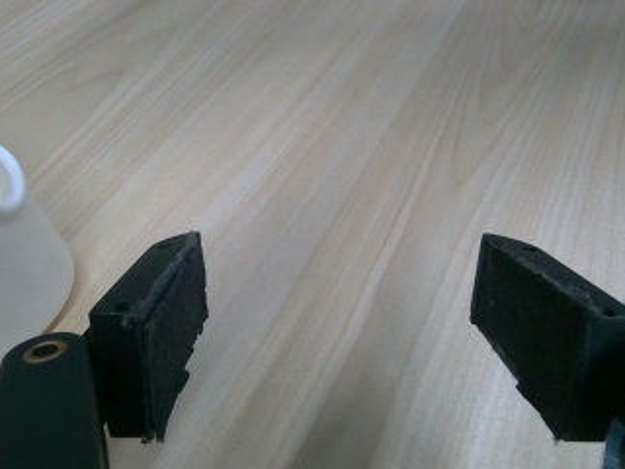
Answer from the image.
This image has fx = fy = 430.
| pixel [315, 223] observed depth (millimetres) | 166 |
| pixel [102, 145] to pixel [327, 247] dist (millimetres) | 108 |
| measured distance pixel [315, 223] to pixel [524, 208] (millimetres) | 85 |
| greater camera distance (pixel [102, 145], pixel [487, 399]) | pixel [102, 145] |
